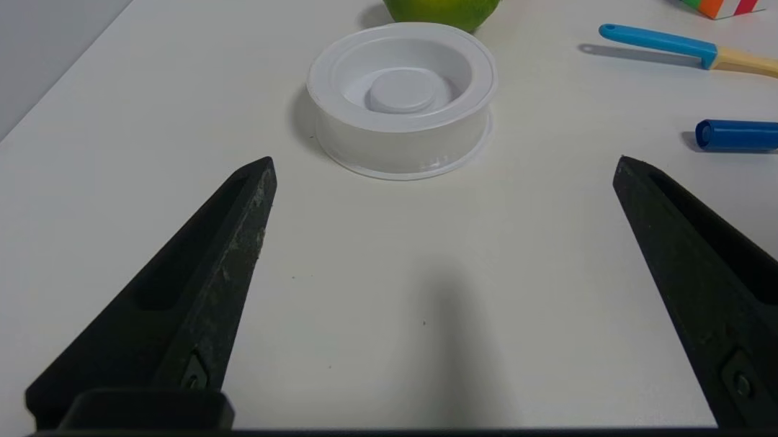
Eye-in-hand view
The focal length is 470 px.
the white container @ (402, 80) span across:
9.2 centimetres
